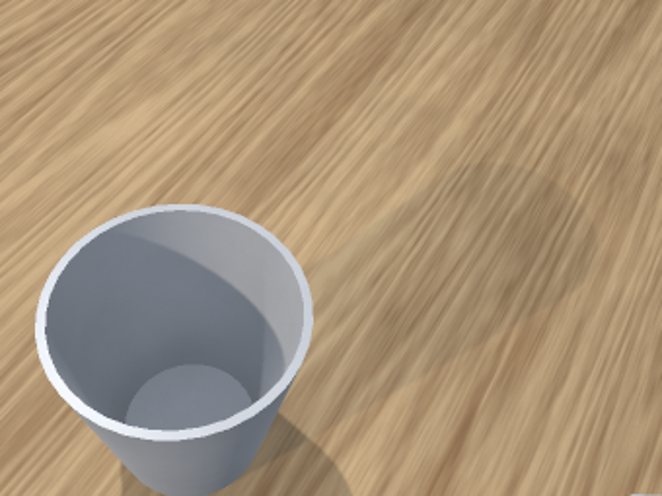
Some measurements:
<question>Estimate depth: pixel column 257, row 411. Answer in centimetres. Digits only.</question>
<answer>21.1</answer>
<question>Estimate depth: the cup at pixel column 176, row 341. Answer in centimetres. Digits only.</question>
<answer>30.6</answer>
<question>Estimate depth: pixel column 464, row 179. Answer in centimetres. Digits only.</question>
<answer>41.4</answer>
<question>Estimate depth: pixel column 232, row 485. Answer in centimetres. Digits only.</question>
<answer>29.4</answer>
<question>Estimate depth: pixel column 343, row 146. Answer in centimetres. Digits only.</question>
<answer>41.9</answer>
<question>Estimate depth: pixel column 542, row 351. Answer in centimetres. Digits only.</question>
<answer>35.1</answer>
